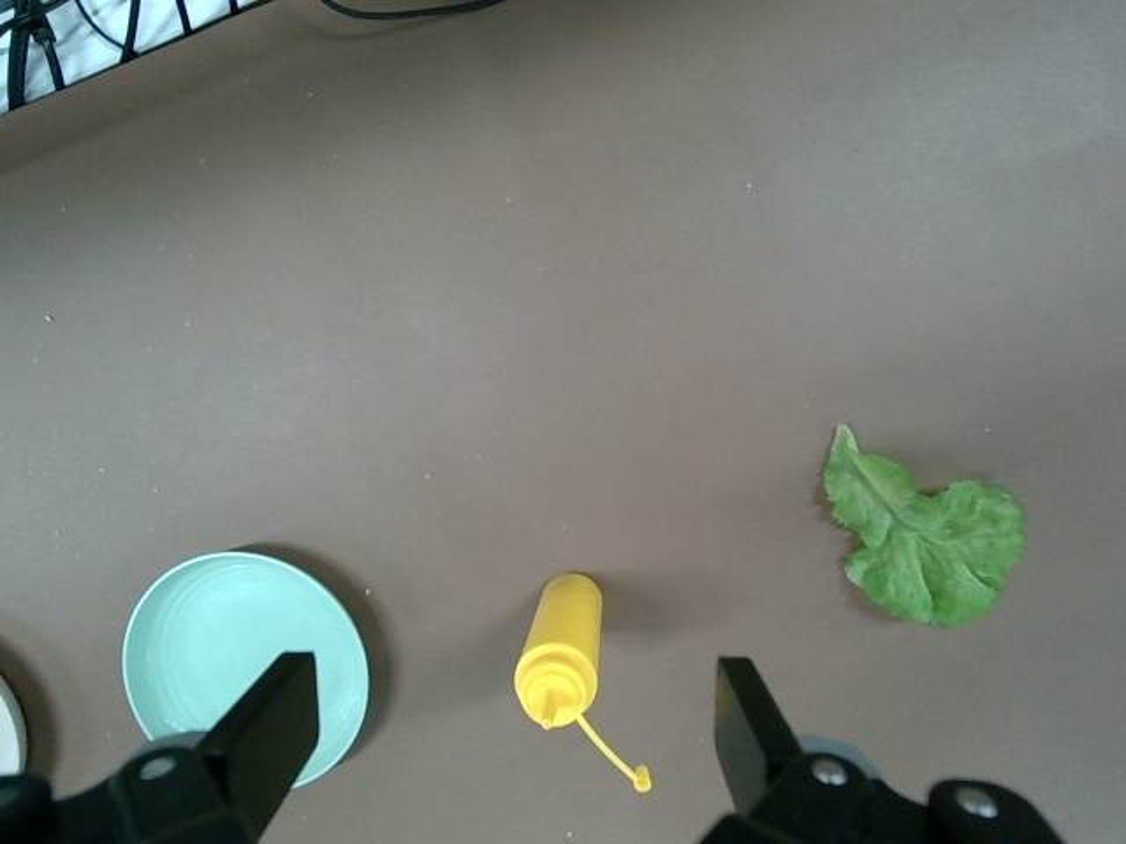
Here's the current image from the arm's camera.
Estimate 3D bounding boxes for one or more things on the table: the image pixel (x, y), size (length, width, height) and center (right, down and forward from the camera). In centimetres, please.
- yellow squeeze bottle: [556, 672], [9.8, 4.5, 15.4], [2.3, 15.1, 44.6] cm
- green lettuce leaf: [945, 558], [15.0, 10.8, 2.2], [25.2, 8.3, 48.6] cm

